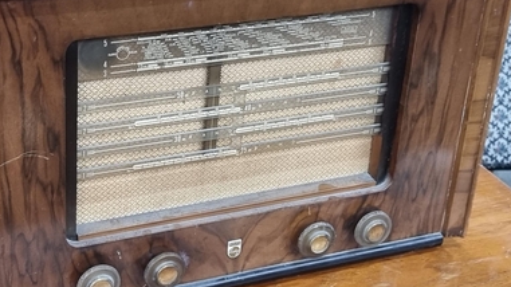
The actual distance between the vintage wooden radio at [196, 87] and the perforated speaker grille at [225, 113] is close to 4 cm.
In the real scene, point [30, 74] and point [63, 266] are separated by 19 cm, point to point.
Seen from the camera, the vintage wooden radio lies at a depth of 123 cm.
